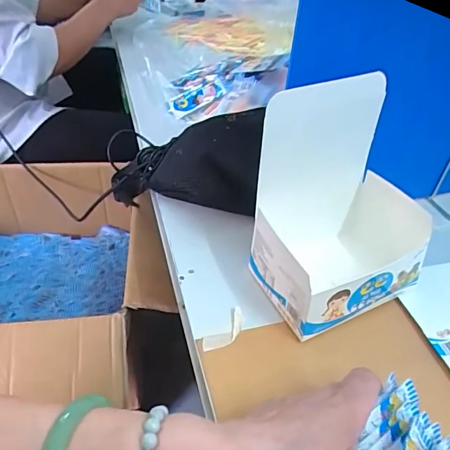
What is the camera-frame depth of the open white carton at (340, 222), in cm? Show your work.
Opposite edges: (340, 79), (340, 324)
Actual size parallel to the image plane ~ 22.7 cm
Size in pixels = 324 - 79 = 245 px
Focal length ~ 430 px
Depth = focal length * actual size / size in pixels = 430 * 22.7 / 245 = 39.8 cm
